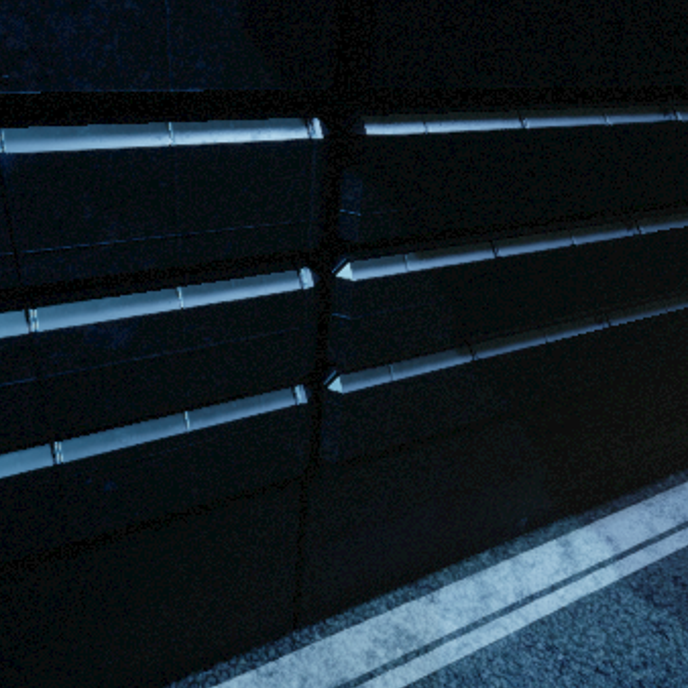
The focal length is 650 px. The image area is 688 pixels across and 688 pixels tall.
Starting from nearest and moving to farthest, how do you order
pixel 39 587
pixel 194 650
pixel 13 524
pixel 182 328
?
pixel 182 328 < pixel 13 524 < pixel 39 587 < pixel 194 650

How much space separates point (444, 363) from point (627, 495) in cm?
460

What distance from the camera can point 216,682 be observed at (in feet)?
20.1

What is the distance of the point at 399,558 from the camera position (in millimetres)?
6643

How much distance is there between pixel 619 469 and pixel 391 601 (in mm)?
3159

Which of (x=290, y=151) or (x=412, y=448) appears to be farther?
(x=412, y=448)

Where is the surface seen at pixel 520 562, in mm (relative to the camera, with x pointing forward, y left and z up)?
(7318, -1966, -2382)

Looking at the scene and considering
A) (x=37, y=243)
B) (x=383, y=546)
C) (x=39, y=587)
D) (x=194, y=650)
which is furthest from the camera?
(x=383, y=546)

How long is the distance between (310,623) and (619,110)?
539 centimetres

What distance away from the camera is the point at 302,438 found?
478 cm

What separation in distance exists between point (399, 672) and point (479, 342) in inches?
128

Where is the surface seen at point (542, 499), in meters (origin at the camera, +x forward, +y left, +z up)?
(7.31, -2.23, -1.71)

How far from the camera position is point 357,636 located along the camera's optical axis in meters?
6.54

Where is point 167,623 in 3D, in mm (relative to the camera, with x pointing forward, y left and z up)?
(5598, 1399, -2231)

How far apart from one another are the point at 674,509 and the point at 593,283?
4.31 meters

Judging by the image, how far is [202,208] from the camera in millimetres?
3476

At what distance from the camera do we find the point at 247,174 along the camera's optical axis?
3471mm

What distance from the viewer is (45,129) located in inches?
119

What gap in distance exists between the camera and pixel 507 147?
4.12 meters

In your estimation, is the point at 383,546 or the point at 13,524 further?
the point at 383,546

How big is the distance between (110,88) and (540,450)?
5.39m

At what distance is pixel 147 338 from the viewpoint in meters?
3.78

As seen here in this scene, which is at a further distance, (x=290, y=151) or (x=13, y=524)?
(x=13, y=524)
